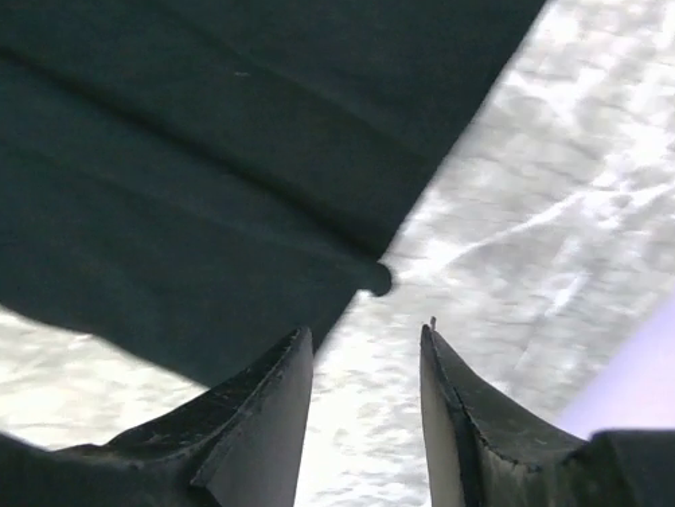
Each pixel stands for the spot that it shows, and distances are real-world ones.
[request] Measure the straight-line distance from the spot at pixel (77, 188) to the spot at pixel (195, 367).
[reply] Straight-line distance, the spot at pixel (77, 188) to the spot at pixel (195, 367): 3.8 in.
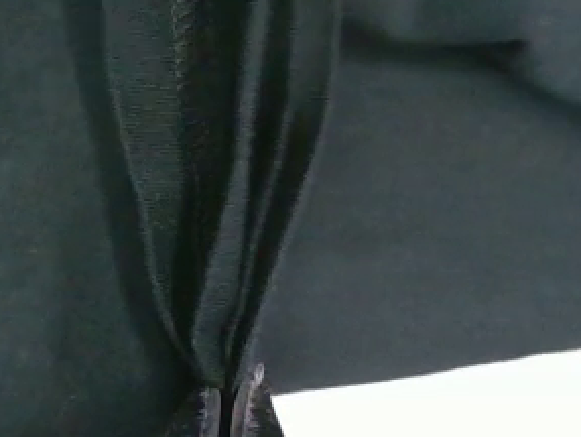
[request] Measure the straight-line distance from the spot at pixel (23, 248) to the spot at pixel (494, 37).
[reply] Straight-line distance, the spot at pixel (23, 248) to the spot at pixel (494, 37): 4.7 in.
